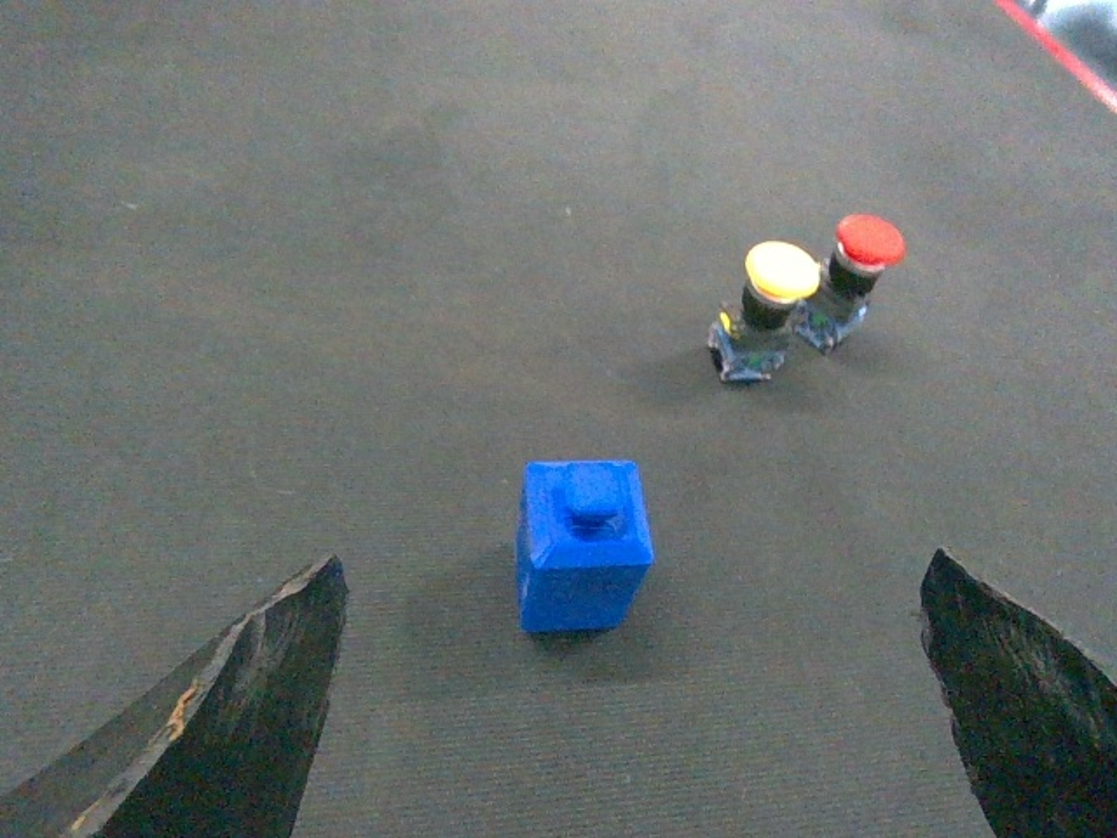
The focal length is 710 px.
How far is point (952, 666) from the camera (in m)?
0.095
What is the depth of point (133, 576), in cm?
30.4
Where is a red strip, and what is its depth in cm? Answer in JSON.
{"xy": [1065, 56], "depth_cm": 77.7}
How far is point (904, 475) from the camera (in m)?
0.397
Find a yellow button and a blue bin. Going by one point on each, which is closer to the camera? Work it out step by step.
Yellow button: at (781, 269), depth ≈ 37.0 cm
Blue bin: at (583, 536), depth ≈ 26.1 cm
Compare the depths: 26.1 < 37.0
Closer: blue bin
